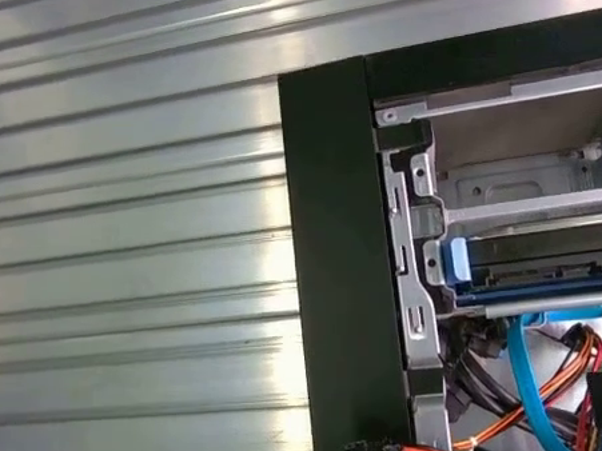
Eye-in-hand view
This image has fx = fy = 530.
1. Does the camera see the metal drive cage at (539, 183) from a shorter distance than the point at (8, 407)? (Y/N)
Y
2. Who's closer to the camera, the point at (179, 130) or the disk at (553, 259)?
the disk at (553, 259)
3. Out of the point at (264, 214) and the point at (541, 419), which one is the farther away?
the point at (264, 214)
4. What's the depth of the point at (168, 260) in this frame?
40.7 centimetres
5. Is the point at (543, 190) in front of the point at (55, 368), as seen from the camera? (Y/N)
Y
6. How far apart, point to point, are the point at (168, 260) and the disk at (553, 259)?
28.9 centimetres
